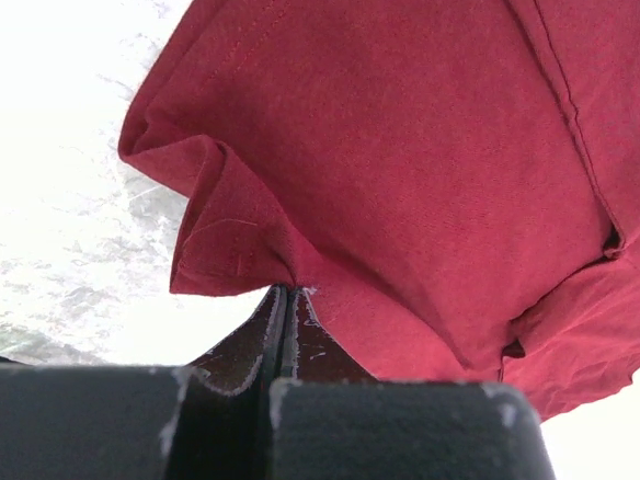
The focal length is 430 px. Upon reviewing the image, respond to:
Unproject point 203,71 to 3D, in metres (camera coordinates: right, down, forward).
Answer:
(-0.049, -0.070, 0.178)

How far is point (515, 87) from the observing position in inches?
8.93

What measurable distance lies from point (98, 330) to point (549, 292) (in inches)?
13.60

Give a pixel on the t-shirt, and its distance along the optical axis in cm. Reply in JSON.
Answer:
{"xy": [419, 166], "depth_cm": 24.1}

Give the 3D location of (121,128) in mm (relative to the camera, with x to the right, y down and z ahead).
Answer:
(-86, -48, 183)

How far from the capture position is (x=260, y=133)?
0.20 meters

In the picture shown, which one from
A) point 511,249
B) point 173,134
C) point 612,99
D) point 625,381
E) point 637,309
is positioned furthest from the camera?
point 625,381

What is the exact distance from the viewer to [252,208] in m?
0.17

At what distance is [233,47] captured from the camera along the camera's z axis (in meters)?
0.18

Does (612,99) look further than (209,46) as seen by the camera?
Yes

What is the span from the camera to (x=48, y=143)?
0.18 m

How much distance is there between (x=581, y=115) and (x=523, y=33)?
0.07 m

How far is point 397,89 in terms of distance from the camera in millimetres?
209

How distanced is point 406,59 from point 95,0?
13.1 centimetres

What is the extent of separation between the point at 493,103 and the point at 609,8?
0.07m

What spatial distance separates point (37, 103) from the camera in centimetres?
16.8

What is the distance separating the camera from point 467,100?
0.22m

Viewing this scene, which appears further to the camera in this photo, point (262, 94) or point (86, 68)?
point (262, 94)
